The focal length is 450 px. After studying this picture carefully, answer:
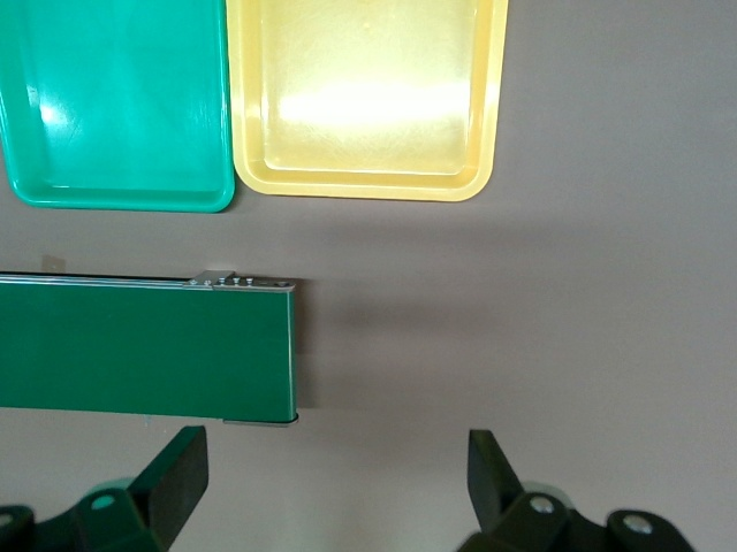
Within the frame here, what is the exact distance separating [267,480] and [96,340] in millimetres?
282

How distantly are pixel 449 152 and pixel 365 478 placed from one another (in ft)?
1.39

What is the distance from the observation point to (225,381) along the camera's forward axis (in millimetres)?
481

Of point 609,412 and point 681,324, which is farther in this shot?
point 609,412

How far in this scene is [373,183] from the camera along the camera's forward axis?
0.47 metres

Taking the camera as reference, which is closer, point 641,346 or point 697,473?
point 641,346

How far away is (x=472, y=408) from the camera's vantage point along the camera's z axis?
1.789 ft

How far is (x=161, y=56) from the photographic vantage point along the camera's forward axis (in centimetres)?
46.2

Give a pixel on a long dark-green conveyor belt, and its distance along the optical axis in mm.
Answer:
(145, 351), 476 mm

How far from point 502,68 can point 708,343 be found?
0.39 metres

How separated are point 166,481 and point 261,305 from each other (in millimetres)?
344

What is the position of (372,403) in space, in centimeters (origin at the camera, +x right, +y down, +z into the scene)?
(0.1, 15.5, 55.2)

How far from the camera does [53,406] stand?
49.9 cm

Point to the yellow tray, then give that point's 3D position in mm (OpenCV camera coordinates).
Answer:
[369, 92], at (-2, -191, 458)

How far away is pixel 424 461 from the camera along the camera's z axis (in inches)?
22.42

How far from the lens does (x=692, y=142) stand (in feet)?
1.48

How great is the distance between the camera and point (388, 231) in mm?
496

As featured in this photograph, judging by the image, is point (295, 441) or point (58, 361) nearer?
point (58, 361)

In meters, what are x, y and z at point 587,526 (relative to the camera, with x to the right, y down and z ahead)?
(0.051, 0.059, 0.104)
